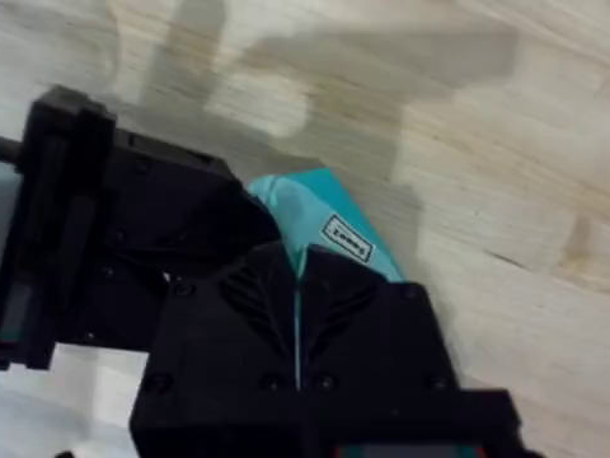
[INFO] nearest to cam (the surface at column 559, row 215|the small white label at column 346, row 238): The small white label at column 346, row 238
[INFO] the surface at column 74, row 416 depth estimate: 35.6 centimetres
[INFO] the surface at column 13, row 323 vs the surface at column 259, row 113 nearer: The surface at column 13, row 323
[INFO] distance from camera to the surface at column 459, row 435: 9.9 centimetres
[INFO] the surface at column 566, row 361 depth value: 33.9 centimetres
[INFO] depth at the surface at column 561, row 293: 32.7 centimetres
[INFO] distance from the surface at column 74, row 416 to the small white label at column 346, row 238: 26.4 centimetres
